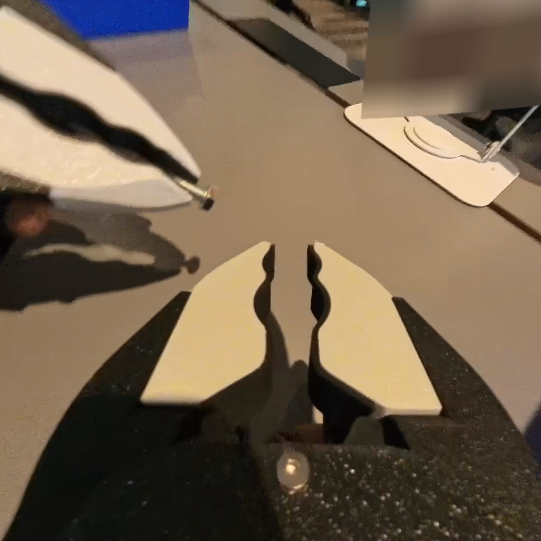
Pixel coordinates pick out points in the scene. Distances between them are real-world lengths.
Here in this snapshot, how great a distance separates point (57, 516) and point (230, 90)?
0.43 meters

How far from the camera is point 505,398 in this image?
0.20m

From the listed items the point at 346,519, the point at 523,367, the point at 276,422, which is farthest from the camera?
the point at 523,367

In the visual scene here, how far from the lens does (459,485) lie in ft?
0.15

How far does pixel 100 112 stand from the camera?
0.429 ft

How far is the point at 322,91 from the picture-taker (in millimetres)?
431

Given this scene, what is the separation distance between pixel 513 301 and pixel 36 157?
34.4 cm

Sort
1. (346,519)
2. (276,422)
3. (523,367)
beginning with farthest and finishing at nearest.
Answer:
(523,367)
(276,422)
(346,519)

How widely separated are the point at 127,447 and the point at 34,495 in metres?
0.01

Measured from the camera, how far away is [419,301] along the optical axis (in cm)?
23.5

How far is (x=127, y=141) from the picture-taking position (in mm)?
142

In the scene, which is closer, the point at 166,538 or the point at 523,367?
the point at 166,538

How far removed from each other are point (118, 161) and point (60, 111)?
0.119ft

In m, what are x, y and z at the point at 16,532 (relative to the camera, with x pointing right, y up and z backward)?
(-0.038, -0.040, -0.049)

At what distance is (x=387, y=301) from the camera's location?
88mm

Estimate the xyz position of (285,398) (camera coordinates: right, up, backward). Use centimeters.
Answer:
(1.0, -7.7, -17.9)

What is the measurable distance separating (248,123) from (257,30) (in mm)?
309

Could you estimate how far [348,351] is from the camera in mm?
73

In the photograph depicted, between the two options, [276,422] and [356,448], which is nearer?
[356,448]

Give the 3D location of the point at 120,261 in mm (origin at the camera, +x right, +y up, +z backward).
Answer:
(-105, 7, -217)

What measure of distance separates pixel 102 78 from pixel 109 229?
12.1 centimetres

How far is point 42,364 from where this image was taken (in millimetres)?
174

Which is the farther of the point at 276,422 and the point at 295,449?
the point at 276,422
